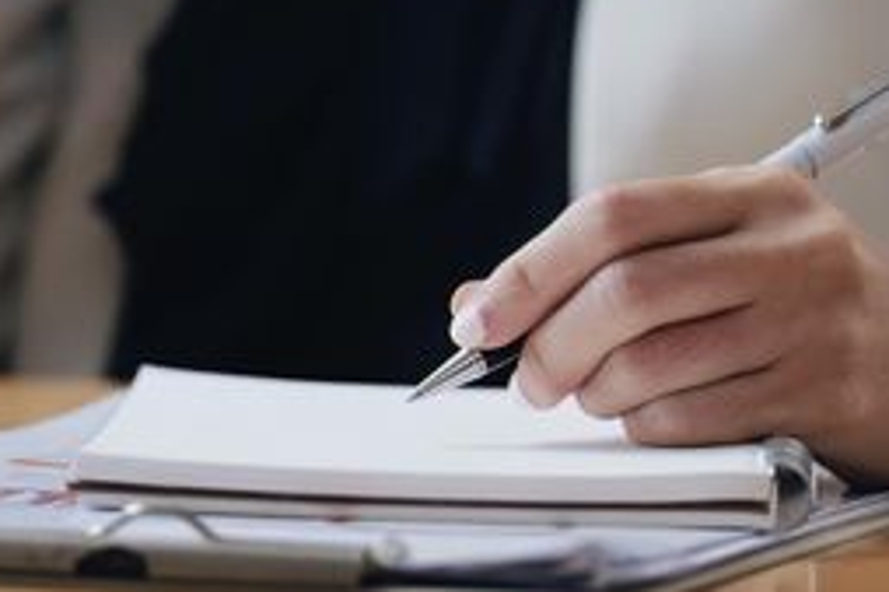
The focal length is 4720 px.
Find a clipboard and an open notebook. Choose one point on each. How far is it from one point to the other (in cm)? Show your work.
Clipboard: at (281, 565), depth ≈ 84.1 cm
Open notebook: at (425, 460), depth ≈ 91.8 cm
Offset in the image plane ≈ 3.1 cm
Depth offset = 91.8 − 84.1 = 7.7 cm
Distance = √(offset in the image plane² + depth offset²) = √(3.1² + 7.7²) = 8.3 cm
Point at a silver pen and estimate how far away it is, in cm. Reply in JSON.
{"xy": [799, 155], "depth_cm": 102.4}
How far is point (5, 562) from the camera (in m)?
0.85
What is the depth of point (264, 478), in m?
0.89
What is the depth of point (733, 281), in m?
0.96
